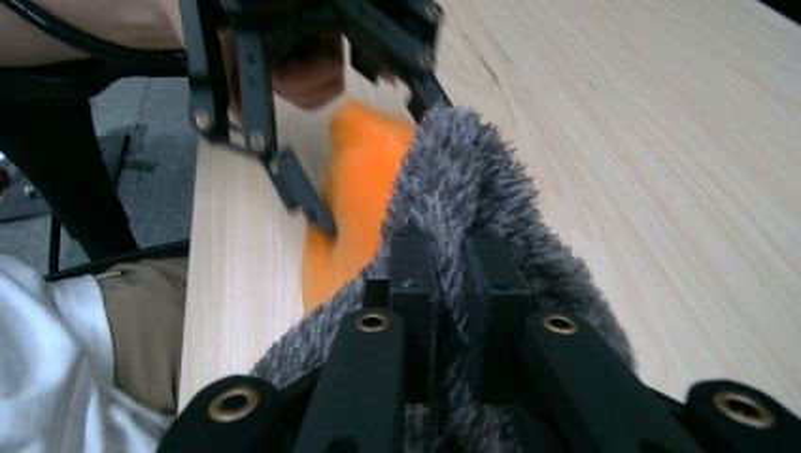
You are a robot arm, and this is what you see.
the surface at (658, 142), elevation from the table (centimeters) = 0.0
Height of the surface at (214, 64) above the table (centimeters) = 13.3
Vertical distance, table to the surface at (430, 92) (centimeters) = 11.8
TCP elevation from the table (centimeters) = 12.7
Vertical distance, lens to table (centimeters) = 22.1
